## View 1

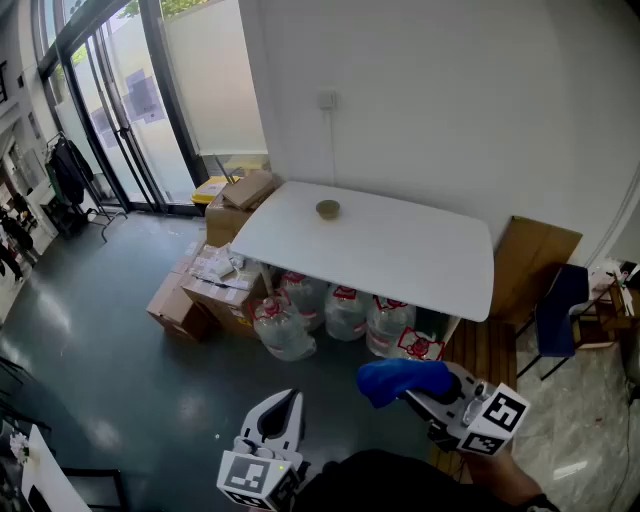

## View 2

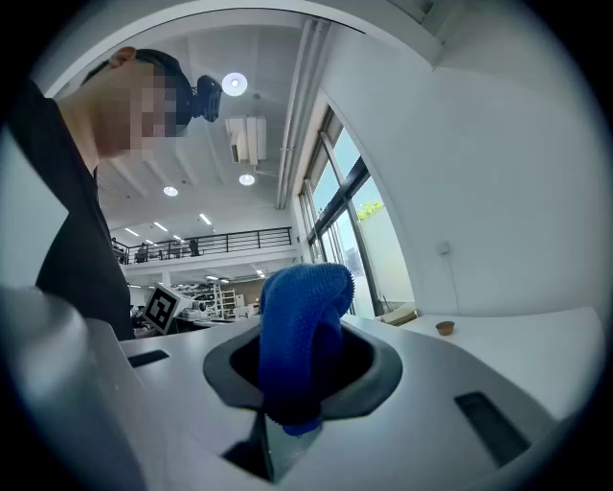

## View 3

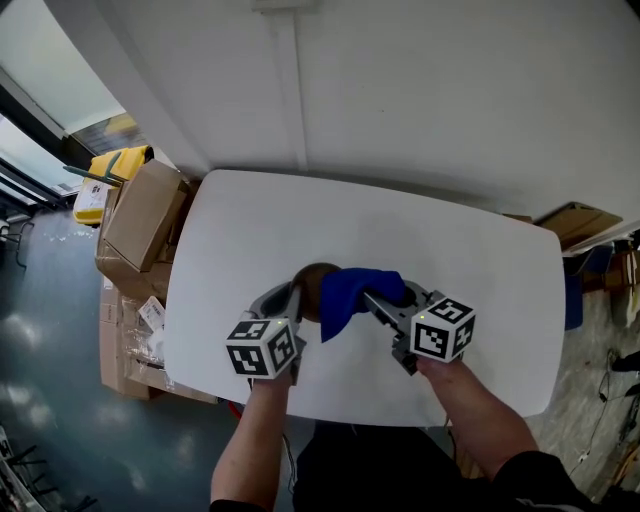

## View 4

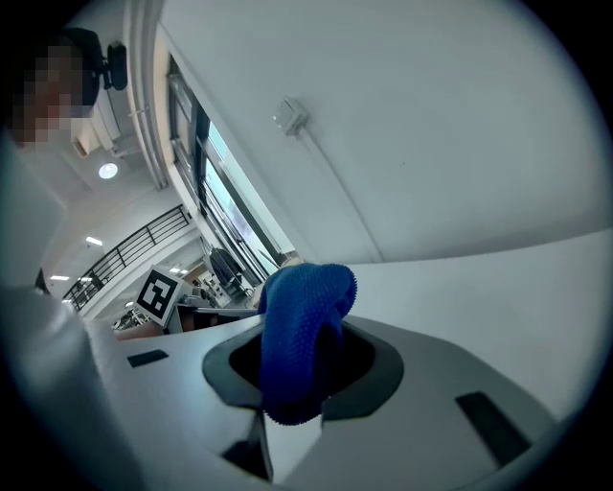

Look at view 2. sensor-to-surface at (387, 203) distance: 4.1 feet
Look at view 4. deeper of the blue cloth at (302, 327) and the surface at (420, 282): the surface at (420, 282)
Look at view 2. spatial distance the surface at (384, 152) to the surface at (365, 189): 2.8 feet
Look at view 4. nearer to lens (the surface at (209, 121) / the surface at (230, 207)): the surface at (209, 121)
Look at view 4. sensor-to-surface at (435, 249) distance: 0.9 feet
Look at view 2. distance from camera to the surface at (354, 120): 4.7 feet
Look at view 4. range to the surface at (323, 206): 1.5 feet
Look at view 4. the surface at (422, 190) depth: 0.8 feet
